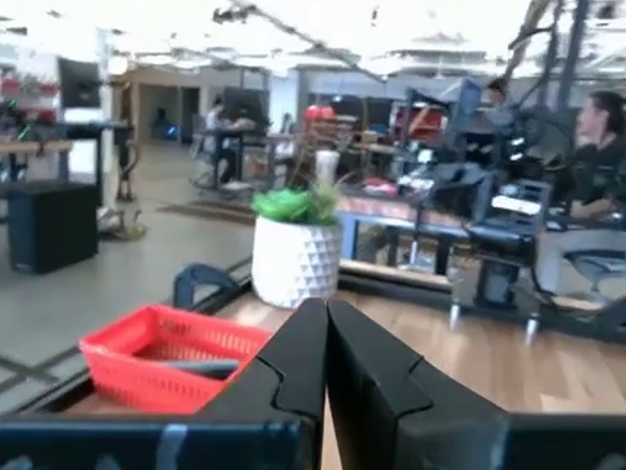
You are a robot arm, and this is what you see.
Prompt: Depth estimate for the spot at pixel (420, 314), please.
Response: Roughly 71.8 cm

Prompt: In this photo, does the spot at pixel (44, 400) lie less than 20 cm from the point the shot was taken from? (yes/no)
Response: No

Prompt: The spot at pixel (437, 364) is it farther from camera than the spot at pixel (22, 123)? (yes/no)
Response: No

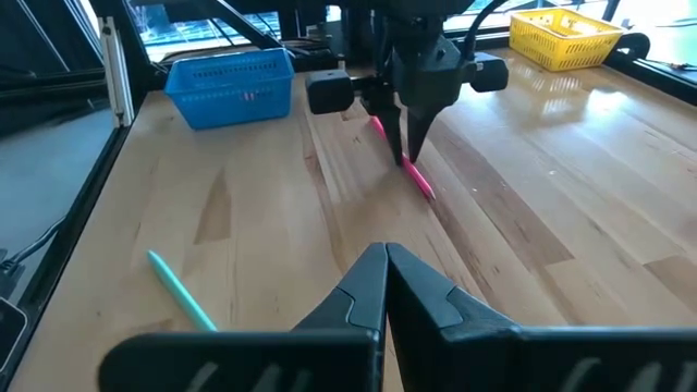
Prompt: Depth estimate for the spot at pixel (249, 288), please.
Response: Roughly 26.7 cm

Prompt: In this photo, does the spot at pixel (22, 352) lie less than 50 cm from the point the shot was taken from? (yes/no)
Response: Yes

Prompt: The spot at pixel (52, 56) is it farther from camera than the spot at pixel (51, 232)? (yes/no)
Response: Yes

